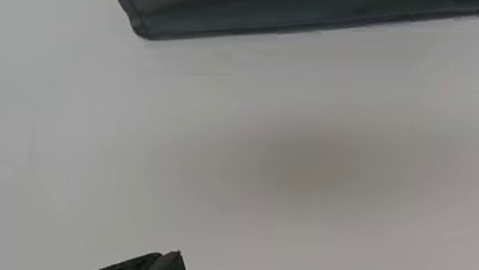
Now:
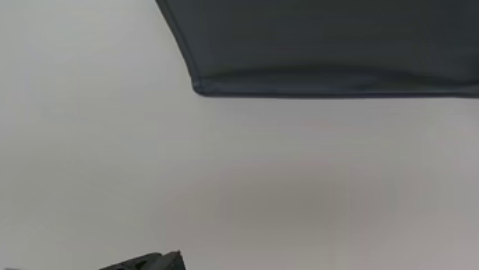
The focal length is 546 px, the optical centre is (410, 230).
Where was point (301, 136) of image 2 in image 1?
[280, 84]
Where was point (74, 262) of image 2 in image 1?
out of view
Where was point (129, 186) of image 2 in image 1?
[59, 169]
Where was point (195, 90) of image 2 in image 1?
[136, 31]
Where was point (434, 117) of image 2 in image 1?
[457, 44]
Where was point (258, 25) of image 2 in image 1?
out of view
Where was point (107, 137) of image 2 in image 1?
[25, 104]
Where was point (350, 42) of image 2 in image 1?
out of view
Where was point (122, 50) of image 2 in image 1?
out of view
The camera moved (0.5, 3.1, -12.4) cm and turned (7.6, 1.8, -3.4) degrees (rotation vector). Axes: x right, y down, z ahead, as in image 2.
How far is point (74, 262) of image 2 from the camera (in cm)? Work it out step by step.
In image 1: out of view, so can't triangulate
Estimated depth ≈ 44.7 cm
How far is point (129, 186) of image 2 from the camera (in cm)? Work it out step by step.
In image 1: (59, 169)
Lens distortion: too large to triangulate
Estimated depth ≈ 47.9 cm
